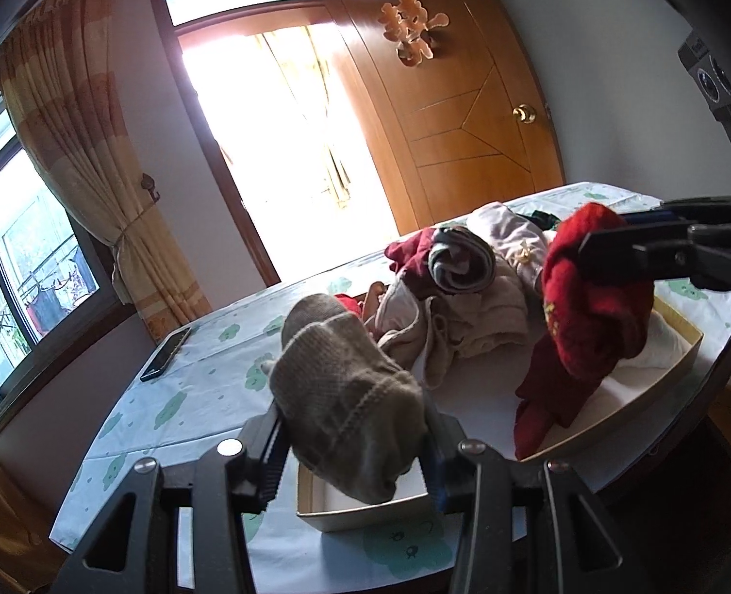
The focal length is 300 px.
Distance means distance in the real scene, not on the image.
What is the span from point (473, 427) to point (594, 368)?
0.397 ft

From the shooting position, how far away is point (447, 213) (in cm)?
132.3

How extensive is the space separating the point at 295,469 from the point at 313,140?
3033 mm

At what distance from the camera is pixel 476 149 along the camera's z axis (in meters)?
1.00

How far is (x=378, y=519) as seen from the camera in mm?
137

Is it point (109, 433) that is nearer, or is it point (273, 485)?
point (273, 485)

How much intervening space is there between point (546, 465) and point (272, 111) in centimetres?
307.7

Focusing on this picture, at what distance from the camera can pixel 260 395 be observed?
1.006ft

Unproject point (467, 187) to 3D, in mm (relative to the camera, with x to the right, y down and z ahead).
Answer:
(431, -467, 1145)

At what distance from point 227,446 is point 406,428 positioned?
5.7cm

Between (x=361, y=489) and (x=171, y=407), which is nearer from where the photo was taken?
(x=361, y=489)

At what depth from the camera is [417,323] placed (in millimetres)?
209

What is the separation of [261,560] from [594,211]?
0.889 feet

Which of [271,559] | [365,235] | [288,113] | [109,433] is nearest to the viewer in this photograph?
[271,559]

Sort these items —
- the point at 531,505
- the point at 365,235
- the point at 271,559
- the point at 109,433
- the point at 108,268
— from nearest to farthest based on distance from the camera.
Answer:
the point at 531,505
the point at 271,559
the point at 109,433
the point at 108,268
the point at 365,235

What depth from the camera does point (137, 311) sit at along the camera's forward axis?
2.838 feet

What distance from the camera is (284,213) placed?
107.03 inches

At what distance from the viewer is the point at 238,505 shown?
6.1 cm

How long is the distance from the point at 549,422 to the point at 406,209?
1.53 metres

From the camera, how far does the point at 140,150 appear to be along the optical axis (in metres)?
0.82

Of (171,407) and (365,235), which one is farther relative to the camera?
(365,235)

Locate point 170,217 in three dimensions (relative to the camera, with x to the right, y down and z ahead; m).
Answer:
(-0.760, -0.328, 0.957)

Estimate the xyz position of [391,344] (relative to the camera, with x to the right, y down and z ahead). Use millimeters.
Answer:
(20, 35, 218)
